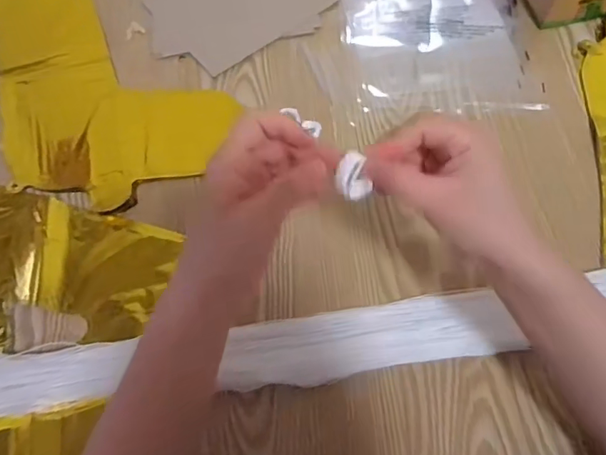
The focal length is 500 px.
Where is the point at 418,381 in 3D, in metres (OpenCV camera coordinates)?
(0.100, 0.130, 0.432)

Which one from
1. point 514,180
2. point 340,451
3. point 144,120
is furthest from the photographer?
point 144,120

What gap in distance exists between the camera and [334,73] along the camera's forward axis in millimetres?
568

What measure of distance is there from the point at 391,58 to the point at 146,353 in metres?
0.433

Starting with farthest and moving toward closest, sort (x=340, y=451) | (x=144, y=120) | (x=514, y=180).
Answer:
(x=144, y=120) > (x=514, y=180) > (x=340, y=451)

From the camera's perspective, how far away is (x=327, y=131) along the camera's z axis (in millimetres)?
543

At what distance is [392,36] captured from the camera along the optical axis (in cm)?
58.8

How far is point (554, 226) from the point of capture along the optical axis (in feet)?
1.573

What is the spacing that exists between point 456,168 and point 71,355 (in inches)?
14.28

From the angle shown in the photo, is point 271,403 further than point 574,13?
No

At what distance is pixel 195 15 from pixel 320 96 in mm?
213

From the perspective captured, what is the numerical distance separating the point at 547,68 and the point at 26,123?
58.8 centimetres

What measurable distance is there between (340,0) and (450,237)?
45.6 cm

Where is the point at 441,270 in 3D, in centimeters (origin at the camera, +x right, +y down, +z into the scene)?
(13.2, 4.0, 47.1)

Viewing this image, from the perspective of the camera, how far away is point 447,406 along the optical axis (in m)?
0.422

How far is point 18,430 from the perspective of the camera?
17.22 inches

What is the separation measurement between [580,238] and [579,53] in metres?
0.240

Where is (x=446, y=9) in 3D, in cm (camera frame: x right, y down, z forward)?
(17.7, -26.9, 59.7)

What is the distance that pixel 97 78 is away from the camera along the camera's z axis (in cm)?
59.4

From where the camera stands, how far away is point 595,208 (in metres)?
0.481

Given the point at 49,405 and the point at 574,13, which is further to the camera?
the point at 574,13

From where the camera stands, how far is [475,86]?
21.94 inches

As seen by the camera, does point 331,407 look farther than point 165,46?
No
